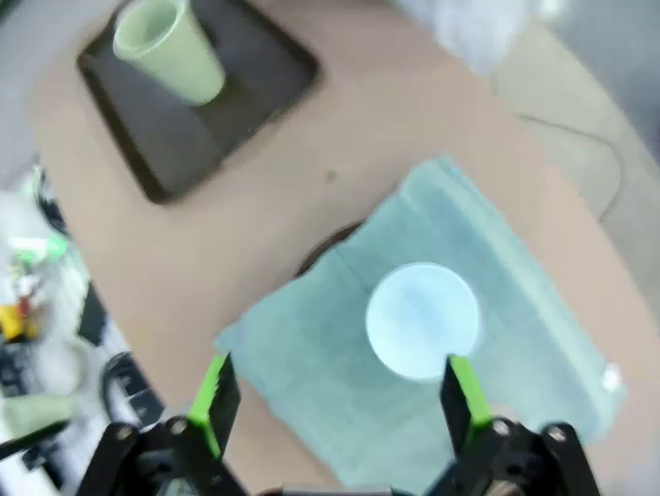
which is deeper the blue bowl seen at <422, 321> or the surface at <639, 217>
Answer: From the camera's viewpoint, the farther of the blue bowl seen at <422, 321> and the surface at <639, 217> is the surface at <639, 217>.
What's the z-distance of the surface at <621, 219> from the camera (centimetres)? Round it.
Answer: The distance between the lens and the surface at <621, 219> is 121 centimetres.
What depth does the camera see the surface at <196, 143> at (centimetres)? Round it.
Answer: The camera is separated from the surface at <196, 143> by 46 centimetres.
